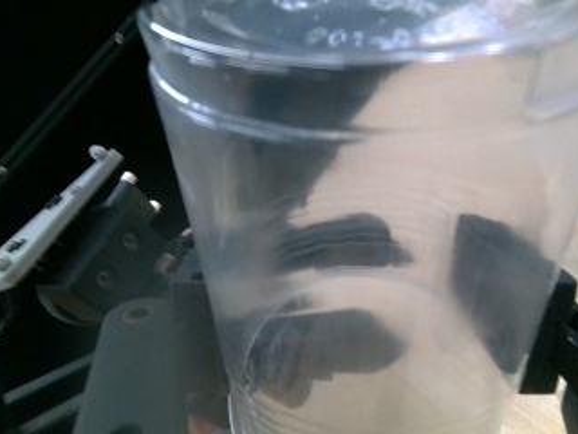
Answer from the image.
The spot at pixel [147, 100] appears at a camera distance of 113.5 centimeters.
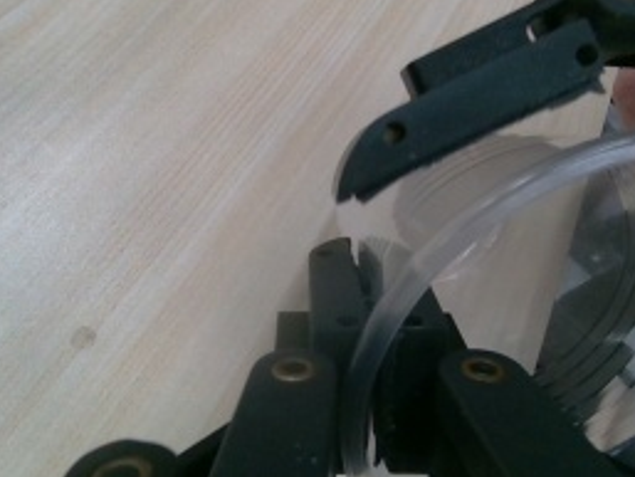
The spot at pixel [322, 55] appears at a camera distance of 22.0 centimeters.
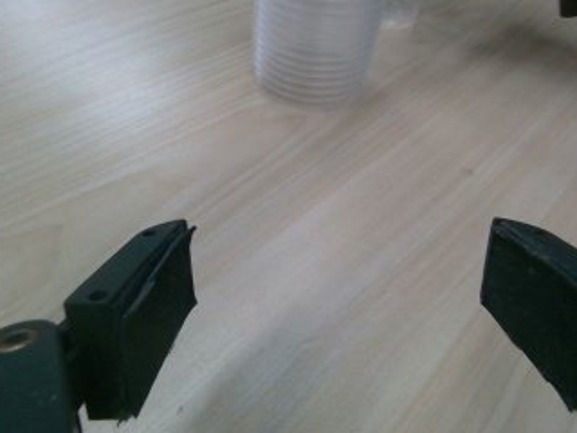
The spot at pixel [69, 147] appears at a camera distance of 19.6 centimeters.
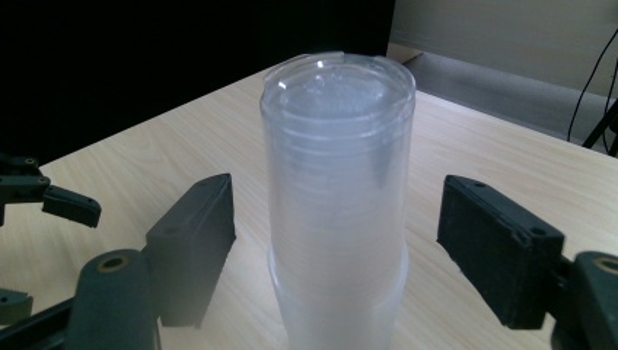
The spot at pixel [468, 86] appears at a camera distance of 180.6 centimeters.
